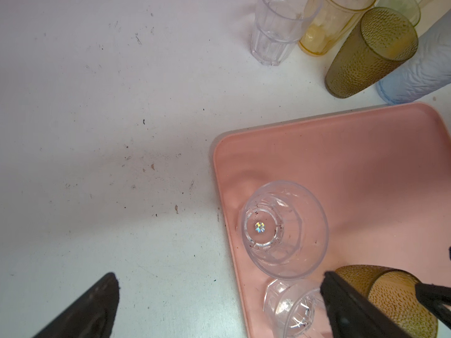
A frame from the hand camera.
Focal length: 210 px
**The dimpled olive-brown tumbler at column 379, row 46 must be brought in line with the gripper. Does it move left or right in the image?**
left

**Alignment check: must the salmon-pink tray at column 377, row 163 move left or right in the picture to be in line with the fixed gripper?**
left

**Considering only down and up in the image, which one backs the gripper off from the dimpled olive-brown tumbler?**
down

